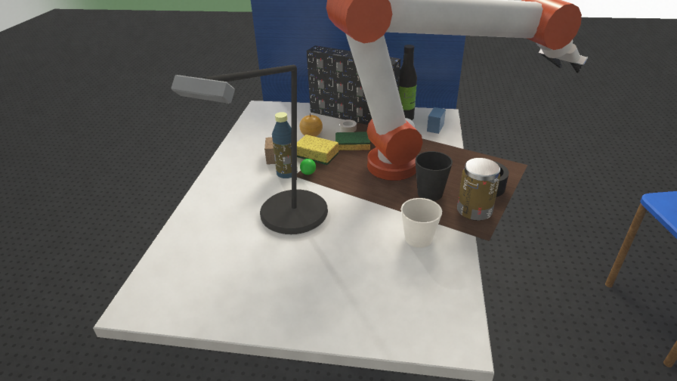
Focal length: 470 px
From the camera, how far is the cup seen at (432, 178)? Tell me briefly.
About 3.6 feet from the camera.
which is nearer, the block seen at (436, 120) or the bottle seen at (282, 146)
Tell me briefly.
Should be the bottle.
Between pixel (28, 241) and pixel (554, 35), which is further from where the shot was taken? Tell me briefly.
pixel (28, 241)
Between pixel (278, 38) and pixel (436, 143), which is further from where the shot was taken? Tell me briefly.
Pixel (278, 38) is deeper.
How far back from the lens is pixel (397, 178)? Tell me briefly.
Its depth is about 4.0 feet.
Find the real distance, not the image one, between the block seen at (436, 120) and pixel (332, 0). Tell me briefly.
It comes to 1.8 feet.
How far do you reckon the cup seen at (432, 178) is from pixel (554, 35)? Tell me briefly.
approx 1.4 feet
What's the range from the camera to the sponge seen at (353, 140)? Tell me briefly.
The sponge seen at (353, 140) sits about 4.4 feet away.
